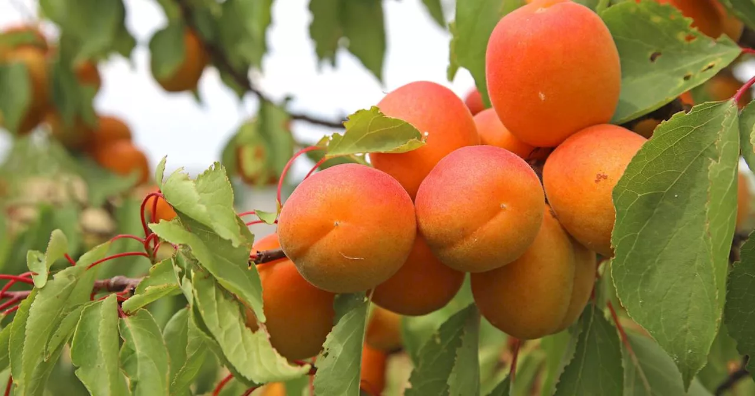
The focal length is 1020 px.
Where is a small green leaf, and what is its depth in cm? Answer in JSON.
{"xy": [98, 349], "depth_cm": 34.9}
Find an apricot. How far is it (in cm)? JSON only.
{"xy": [347, 227], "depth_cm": 34.2}
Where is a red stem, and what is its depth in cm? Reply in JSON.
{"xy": [289, 166], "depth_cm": 41.2}
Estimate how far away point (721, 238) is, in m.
0.326
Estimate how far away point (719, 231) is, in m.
0.327
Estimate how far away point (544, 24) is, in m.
0.378
